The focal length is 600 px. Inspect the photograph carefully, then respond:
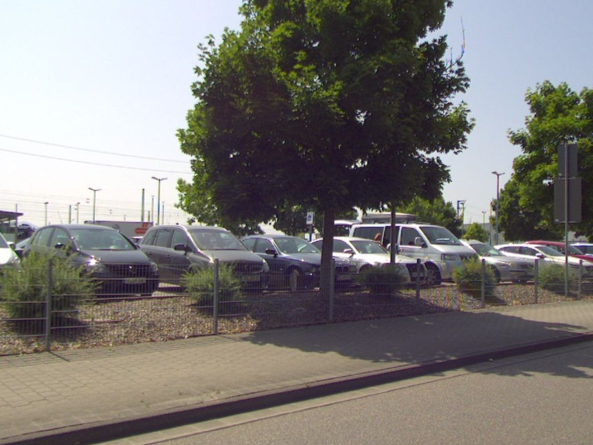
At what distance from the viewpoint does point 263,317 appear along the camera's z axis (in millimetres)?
10343

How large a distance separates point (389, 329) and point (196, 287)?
11.1ft

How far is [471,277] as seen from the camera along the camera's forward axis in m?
15.4

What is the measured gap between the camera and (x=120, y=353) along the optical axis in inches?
291

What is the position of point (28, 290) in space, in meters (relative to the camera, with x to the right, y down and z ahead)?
(-3.69, 0.89, 8.25)

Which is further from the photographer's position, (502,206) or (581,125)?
(502,206)

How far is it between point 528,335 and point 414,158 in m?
4.16

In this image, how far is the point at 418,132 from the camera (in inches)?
496

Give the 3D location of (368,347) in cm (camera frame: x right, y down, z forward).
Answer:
(101, 169, 840)

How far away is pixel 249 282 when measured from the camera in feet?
36.3

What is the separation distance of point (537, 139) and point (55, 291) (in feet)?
57.5

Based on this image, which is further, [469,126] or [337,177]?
[469,126]

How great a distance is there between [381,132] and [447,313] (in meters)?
4.30

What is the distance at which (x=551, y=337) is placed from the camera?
32.8 ft

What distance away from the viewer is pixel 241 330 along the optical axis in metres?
9.46

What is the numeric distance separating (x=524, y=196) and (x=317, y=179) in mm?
12356

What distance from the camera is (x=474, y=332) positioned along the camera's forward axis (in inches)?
398

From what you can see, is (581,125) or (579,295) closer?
(579,295)

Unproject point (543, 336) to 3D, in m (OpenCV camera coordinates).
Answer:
(4.08, 1.82, 9.94)

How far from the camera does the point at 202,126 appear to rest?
10.3 metres

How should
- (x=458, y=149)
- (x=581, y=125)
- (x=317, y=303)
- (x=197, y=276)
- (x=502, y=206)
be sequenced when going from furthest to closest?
1. (x=502, y=206)
2. (x=581, y=125)
3. (x=458, y=149)
4. (x=317, y=303)
5. (x=197, y=276)

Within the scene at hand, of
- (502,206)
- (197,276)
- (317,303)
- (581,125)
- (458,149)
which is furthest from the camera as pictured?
(502,206)

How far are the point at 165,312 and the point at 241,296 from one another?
144cm
